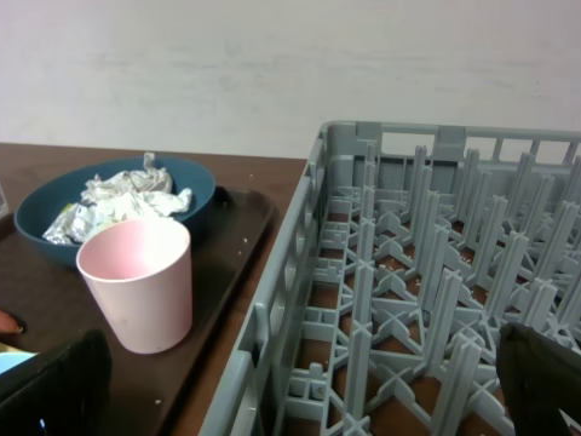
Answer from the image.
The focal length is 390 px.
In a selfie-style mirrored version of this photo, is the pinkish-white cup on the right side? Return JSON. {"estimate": "yes"}
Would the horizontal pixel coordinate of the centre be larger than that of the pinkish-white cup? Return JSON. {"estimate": "yes"}
